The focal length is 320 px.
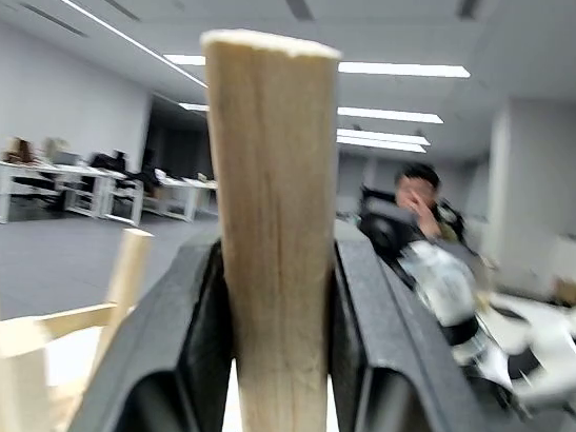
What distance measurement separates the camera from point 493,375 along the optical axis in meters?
0.331

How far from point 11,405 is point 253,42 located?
0.886ft

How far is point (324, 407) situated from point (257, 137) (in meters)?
0.072

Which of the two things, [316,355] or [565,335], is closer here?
[316,355]

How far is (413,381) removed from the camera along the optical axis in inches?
2.30

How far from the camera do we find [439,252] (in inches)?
14.02

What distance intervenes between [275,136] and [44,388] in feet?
0.829

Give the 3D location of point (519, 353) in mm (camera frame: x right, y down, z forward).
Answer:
(255, 151, 346)

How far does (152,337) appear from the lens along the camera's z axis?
62 millimetres

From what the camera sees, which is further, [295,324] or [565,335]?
[565,335]

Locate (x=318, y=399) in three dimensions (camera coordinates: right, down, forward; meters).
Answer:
(0.008, 0.047, 0.081)

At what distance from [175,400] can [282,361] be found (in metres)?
0.024

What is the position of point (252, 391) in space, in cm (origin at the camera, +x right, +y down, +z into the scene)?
(-0.9, 4.5, 8.1)

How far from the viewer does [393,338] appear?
6.0 centimetres

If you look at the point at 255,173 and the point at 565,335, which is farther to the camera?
the point at 565,335

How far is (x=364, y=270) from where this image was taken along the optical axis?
0.227 feet

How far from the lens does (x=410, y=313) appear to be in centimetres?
6.4

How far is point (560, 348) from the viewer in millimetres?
329

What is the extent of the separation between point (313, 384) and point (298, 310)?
0.022 meters

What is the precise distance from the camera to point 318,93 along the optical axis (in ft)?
0.198
